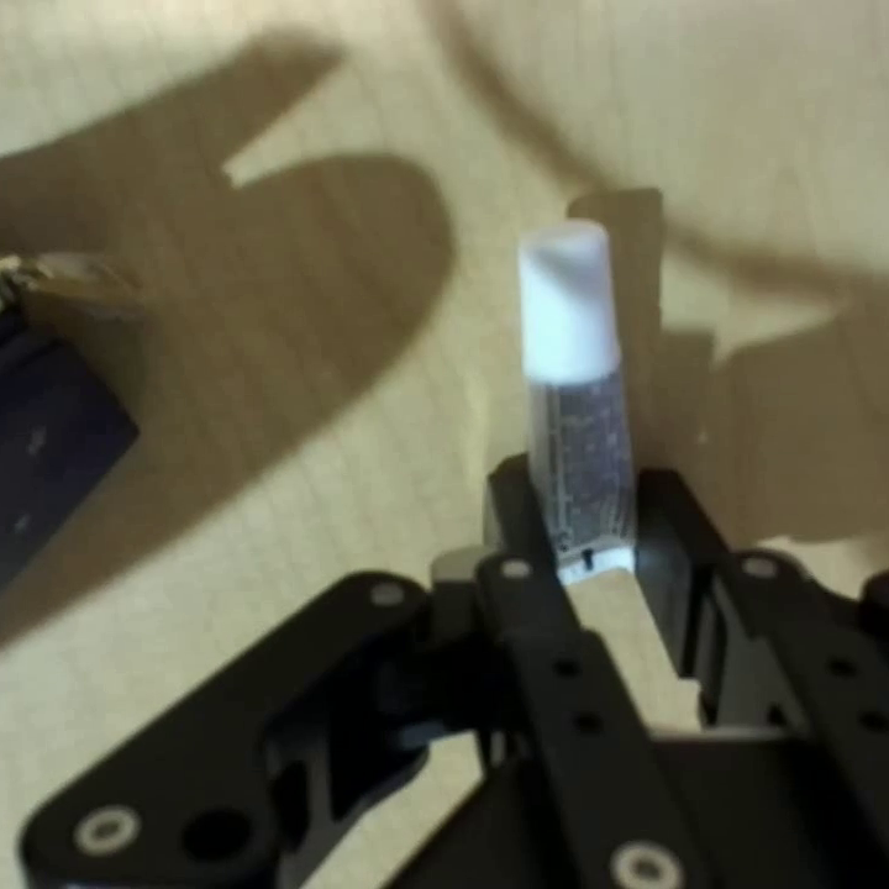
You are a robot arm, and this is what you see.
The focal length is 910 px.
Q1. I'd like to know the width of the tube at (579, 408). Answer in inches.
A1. 0.6 in.

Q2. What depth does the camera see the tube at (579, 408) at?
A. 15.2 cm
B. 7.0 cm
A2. A

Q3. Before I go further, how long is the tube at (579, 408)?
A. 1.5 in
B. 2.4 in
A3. B

